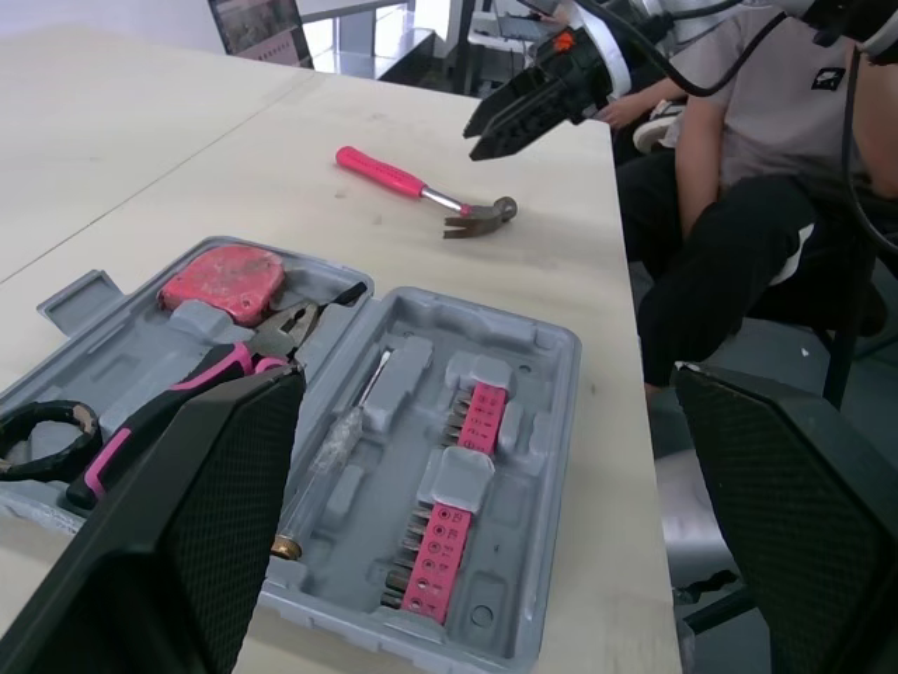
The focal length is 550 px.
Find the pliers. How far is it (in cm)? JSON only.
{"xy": [272, 347], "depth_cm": 29.1}
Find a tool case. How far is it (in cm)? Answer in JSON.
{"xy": [129, 347], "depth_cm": 28.5}
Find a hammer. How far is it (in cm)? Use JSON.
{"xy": [474, 221], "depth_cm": 43.8}
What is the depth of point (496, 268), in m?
0.411
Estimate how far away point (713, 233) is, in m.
0.858
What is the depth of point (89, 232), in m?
0.386
